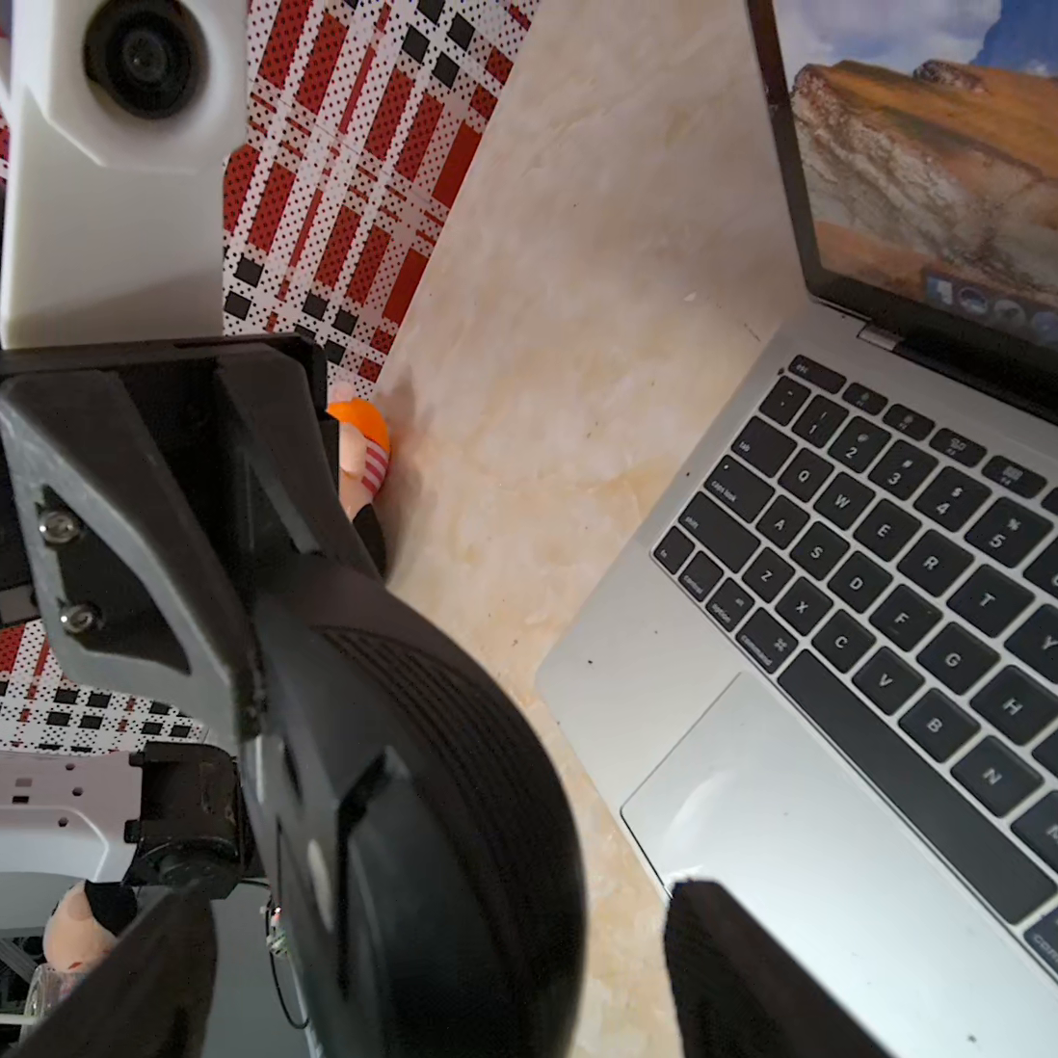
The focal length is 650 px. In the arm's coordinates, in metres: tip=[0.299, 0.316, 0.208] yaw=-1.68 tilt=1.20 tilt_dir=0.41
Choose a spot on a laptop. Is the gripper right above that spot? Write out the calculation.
Laptop: at (942, 680)
Where the gripper would land: (925, 938)
Offset right in the image: about 0.027 m
Offset up in the image: about 0.069 m
Image right, in the arm's axes = (cos(yaw), sin(yaw)) = (cos(-1.68), sin(-1.68)) = (-0.109, -0.994)
Image up, in the arm's axes = (-sin(yaw), cos(yaw)) = (0.994, -0.109)
Move = offset right * image right + offset up * image up = 0.027 * (-0.109, -0.994) + 0.069 * (0.994, -0.109) = (0.066, -0.034) m
Target = tip + move = (0.299, 0.316) + (0.066, -0.034) = (0.365, 0.282) m
Length of the move = sqrt(0.066^2 + (-0.034)^2) = 0.074 m
Lined up (within 0.02 m)? 0.074 >= 0.02, so no
